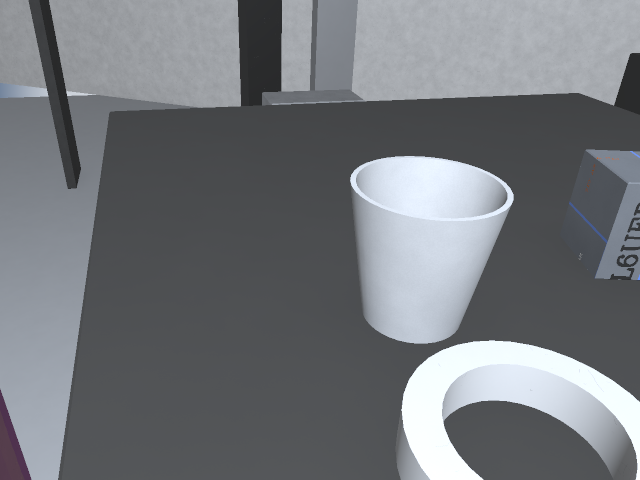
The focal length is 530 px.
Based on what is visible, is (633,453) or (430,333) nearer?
(633,453)

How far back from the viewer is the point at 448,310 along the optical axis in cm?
28.7

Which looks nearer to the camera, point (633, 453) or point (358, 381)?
point (633, 453)

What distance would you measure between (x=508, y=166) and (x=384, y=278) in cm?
33.0

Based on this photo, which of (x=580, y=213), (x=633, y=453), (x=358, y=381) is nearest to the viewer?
(x=633, y=453)

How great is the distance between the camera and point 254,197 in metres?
0.46

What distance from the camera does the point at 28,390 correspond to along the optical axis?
59.47 inches

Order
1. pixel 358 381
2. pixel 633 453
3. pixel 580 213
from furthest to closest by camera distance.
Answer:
pixel 580 213 > pixel 358 381 > pixel 633 453

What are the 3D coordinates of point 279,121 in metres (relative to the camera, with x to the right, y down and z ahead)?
(-0.050, -0.147, 0.657)

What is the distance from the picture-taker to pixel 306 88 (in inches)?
148.84

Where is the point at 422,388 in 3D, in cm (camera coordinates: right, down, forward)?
(4.6, 6.6, 23.7)

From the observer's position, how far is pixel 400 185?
324mm

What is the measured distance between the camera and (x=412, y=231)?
0.26 metres

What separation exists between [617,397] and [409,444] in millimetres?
101

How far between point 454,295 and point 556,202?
25.0cm

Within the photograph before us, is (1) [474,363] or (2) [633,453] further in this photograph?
(1) [474,363]

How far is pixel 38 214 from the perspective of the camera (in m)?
2.44

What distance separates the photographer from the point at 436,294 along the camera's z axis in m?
0.28

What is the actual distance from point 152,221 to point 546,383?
30.0 cm

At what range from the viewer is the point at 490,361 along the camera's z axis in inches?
9.99

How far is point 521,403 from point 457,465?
0.254 ft

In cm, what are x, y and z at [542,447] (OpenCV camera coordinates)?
(10.1, 9.4, 24.1)

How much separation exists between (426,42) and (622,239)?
11.024 feet
